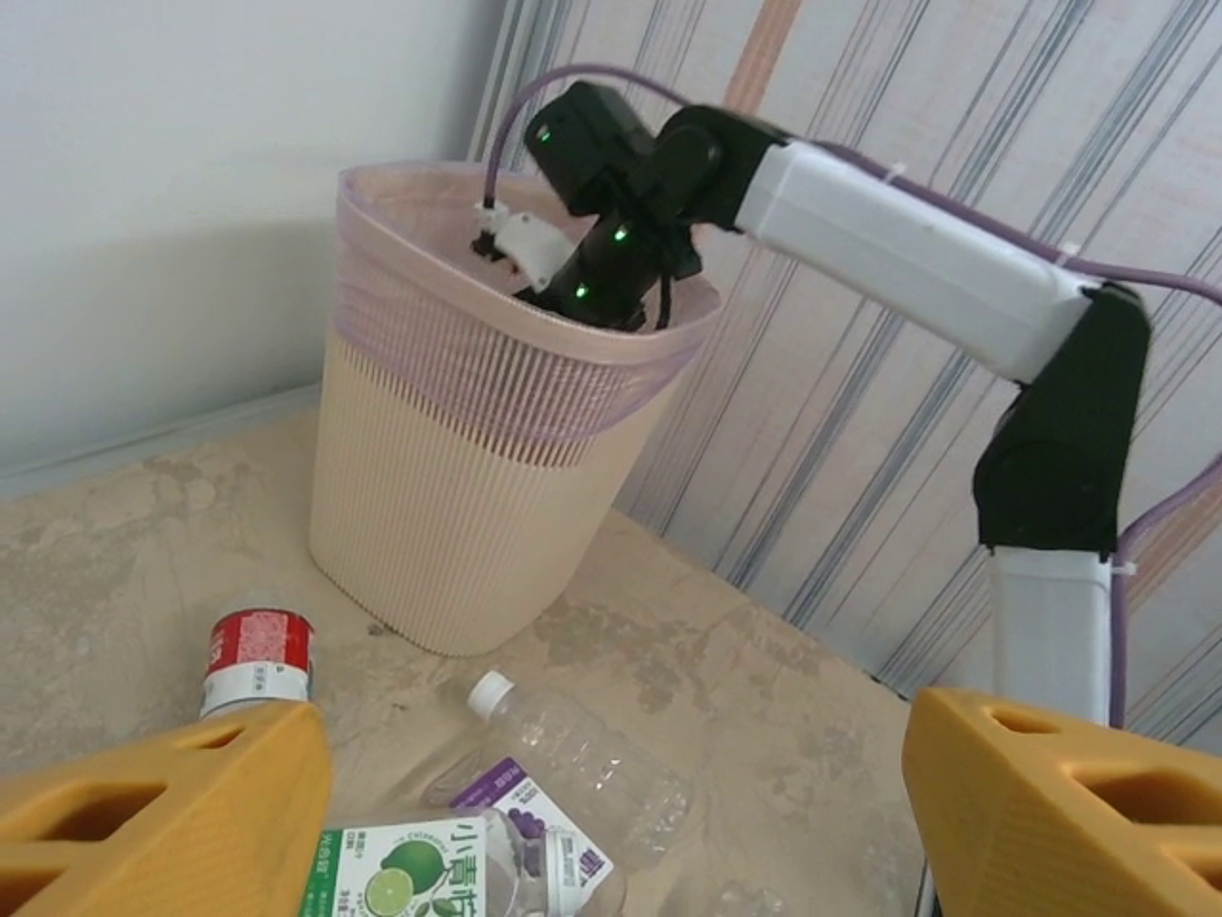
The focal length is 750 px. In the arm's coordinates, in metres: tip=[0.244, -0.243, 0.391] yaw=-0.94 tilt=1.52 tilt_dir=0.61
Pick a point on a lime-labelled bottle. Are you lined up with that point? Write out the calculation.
Lime-labelled bottle: at (411, 870)
Going straight down, the gripper lands: below the picture
Error right in the picture ~ 0.002 m
Error up in the picture ~ 0.160 m
Picture right, in the arm's axes = (cos(yaw), sin(yaw)) = (cos(-0.94), sin(-0.94)) = (0.590, -0.808)
Picture up, in the arm's axes = (-sin(yaw), cos(yaw)) = (0.808, 0.590)
Move = error right * picture right + error up * picture up = 0.002 * (0.590, -0.808) + 0.160 * (0.808, 0.590) = (0.130, 0.093) m
Goal = tip + move = (0.244, -0.243) + (0.130, 0.093) = (0.374, -0.150) m
Distance to move = sqrt(0.130**2 + 0.093**2) = 0.160 m
Lined up (within 0.02 m)? 0.160 >= 0.02, so no
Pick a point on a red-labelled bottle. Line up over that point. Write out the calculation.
Red-labelled bottle: at (254, 660)
Going straight down, the gripper lands: below the picture
Error right in the picture ~ -0.118 m
Error up in the picture ~ 0.261 m
Picture right, in the arm's axes = (cos(yaw), sin(yaw)) = (cos(-0.94), sin(-0.94)) = (0.590, -0.808)
Picture up, in the arm's axes = (-sin(yaw), cos(yaw)) = (0.808, 0.590)
Move = error right * picture right + error up * picture up = -0.118 * (0.590, -0.808) + 0.261 * (0.808, 0.590) = (0.141, 0.249) m
Goal = tip + move = (0.244, -0.243) + (0.141, 0.249) = (0.385, 0.006) m
Distance to move = sqrt(0.141**2 + 0.249**2) = 0.286 m
Lined up before the move (within 0.02 m)? 0.286 >= 0.02, so no
